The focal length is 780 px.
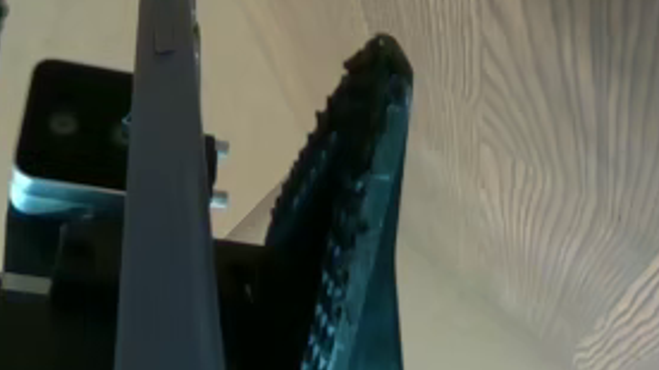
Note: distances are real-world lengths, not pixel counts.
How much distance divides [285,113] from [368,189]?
0.747 m

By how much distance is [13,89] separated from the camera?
1.736ft

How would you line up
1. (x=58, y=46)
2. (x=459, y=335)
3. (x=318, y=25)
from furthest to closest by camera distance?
(x=459, y=335) → (x=318, y=25) → (x=58, y=46)

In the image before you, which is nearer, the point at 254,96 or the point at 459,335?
the point at 254,96

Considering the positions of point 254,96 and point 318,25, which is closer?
point 318,25

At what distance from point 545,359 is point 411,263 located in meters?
0.186

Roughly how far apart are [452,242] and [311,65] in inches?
10.55

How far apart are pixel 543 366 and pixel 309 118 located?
399 mm

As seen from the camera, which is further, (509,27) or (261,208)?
(261,208)

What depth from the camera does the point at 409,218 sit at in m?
0.915

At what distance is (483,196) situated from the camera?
0.637 metres

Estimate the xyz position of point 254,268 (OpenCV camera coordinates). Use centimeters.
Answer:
(-1.9, 2.0, 18.6)

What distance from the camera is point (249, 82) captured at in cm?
77.4

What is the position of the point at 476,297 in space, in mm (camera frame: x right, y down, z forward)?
(171, 135, 988)

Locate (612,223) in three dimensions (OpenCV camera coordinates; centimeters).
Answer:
(16.4, 2.2, 49.8)

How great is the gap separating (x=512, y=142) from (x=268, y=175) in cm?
48.9

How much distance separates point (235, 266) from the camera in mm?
185

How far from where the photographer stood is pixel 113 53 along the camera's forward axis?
0.590 meters

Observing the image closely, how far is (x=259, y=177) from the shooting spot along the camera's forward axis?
939mm

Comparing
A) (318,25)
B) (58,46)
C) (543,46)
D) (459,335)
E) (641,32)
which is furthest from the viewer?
(459,335)

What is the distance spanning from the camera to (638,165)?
411 millimetres

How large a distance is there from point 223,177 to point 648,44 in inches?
23.85

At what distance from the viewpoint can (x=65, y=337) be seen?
150 mm
